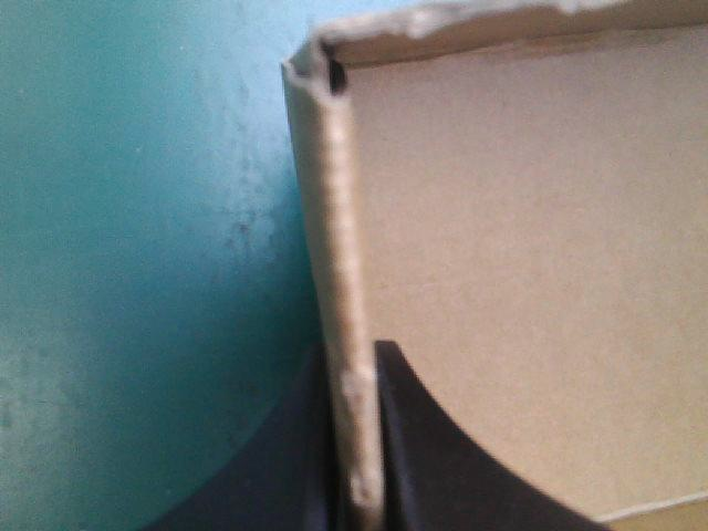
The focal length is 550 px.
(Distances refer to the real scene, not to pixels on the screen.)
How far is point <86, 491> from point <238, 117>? 0.146 metres
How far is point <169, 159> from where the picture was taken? 0.207 metres
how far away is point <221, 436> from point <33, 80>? 0.147 metres
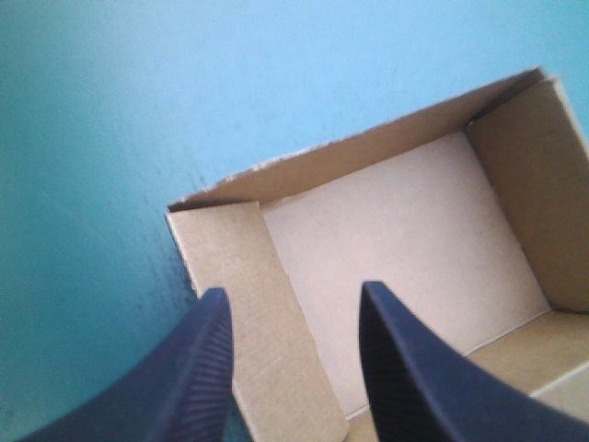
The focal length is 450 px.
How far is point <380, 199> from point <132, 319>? 0.232 metres
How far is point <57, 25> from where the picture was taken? 0.399 metres
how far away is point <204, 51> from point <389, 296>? 0.363 metres
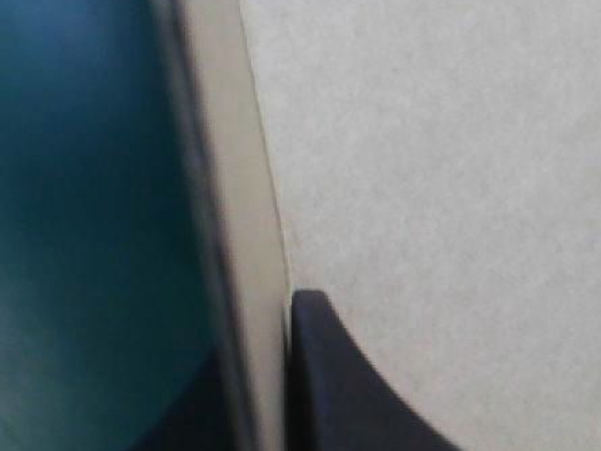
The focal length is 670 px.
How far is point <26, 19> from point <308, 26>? 0.074 metres
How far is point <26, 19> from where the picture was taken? 0.162 metres
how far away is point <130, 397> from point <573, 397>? 0.136 metres
